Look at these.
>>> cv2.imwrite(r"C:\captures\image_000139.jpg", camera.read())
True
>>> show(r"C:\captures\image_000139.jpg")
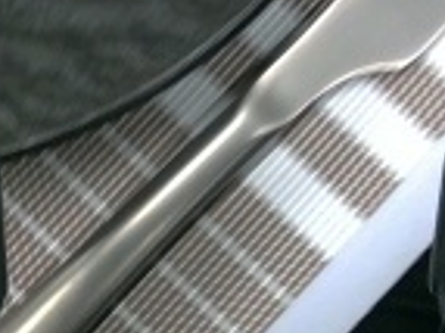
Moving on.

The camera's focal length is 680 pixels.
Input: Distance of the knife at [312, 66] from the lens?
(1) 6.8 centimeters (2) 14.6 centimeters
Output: 2
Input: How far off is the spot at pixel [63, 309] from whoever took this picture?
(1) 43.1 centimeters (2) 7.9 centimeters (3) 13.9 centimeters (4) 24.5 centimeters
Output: 3
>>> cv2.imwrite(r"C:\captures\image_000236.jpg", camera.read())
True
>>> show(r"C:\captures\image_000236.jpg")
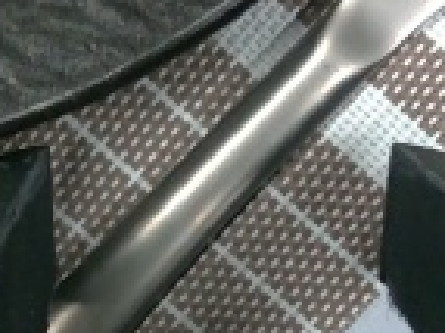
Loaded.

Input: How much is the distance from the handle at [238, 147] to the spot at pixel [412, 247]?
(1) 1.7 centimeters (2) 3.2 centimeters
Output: 2
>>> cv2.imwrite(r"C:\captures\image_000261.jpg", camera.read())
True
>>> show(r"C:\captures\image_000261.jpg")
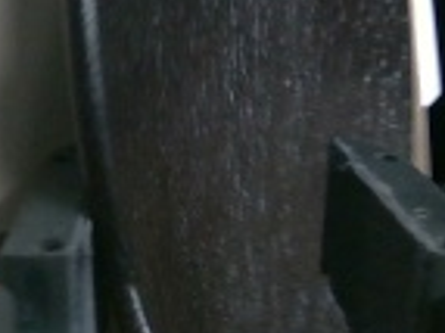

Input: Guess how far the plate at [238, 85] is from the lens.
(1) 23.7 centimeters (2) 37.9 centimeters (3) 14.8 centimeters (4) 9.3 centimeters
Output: 3
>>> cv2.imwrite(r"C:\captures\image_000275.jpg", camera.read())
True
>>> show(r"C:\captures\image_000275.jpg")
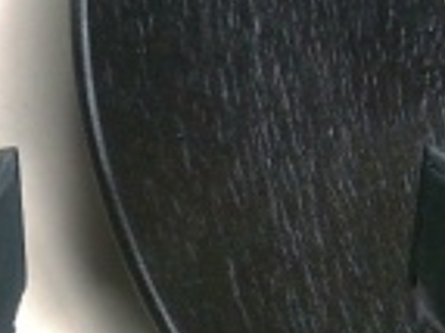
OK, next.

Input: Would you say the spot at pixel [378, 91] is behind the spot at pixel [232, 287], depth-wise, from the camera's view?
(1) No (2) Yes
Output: 2
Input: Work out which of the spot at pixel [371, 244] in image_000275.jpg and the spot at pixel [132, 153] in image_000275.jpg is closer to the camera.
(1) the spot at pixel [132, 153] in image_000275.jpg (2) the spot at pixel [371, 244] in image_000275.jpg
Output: 1
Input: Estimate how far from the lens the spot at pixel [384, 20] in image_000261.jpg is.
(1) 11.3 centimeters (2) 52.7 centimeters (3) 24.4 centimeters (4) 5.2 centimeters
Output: 3
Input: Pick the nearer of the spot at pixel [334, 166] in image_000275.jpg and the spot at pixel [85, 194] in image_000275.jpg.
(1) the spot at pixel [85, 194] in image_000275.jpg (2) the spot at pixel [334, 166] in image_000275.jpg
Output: 1
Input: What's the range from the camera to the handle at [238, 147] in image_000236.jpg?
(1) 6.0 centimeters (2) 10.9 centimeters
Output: 2
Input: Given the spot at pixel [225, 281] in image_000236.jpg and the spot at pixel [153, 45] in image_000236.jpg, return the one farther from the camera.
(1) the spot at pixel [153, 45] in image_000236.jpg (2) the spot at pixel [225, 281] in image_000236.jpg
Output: 2
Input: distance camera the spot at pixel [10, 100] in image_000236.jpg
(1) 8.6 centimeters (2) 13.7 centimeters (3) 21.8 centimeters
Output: 1
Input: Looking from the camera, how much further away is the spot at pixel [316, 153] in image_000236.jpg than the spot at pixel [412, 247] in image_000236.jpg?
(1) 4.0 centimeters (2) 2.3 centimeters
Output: 2
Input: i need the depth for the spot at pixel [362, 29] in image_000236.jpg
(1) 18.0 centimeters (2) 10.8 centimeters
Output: 2
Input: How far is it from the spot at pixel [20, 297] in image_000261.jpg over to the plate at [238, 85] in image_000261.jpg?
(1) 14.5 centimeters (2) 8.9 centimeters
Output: 2
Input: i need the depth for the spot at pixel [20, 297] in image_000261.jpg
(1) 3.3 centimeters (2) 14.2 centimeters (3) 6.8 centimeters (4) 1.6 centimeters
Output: 3
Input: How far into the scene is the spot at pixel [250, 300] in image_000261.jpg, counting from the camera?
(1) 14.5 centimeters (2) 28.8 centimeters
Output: 1
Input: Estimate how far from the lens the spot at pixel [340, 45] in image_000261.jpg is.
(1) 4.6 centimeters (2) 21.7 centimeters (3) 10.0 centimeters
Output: 2
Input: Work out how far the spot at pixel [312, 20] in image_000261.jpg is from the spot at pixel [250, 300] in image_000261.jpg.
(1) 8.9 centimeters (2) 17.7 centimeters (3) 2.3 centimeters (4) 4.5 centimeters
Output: 1
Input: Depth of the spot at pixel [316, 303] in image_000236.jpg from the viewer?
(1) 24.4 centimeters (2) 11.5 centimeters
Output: 2
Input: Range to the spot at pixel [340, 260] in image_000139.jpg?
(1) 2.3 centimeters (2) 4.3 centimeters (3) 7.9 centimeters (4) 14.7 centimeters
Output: 4
